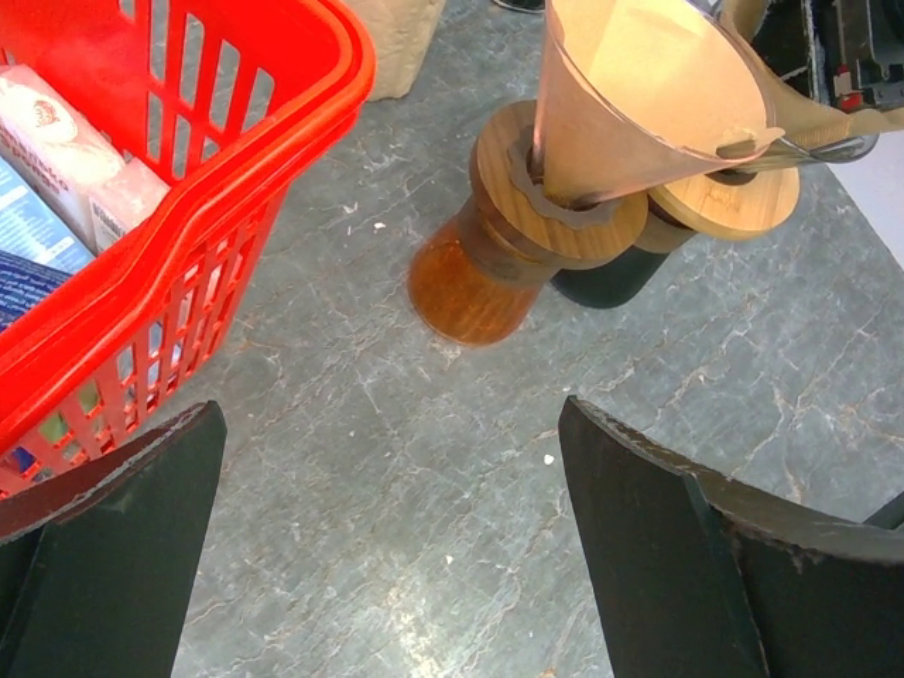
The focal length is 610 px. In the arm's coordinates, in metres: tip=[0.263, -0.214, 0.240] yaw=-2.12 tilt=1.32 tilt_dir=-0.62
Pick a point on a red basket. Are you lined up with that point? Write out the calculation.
Red basket: pixel (273, 141)
Spot straight below the gripper: (293, 533)
Error right in the image ≈ -0.036 m
Error up in the image ≈ 0.066 m
Image right, in the arm's axes = (cos(yaw), sin(yaw)) = (cos(-2.12), sin(-2.12)) = (-0.522, -0.853)
Image up, in the arm's axes = (-sin(yaw), cos(yaw)) = (0.853, -0.522)
Move = error right × image right + error up × image up = -0.036 × (-0.522, -0.853) + 0.066 × (0.853, -0.522) = (0.075, -0.004) m
New position = tip + move = (0.263, -0.214) + (0.075, -0.004) = (0.338, -0.218) m
Distance to move = √(0.075² + (-0.004)²) = 0.075 m
Lined up (within 0.02 m)? 0.075 ≥ 0.02, so no
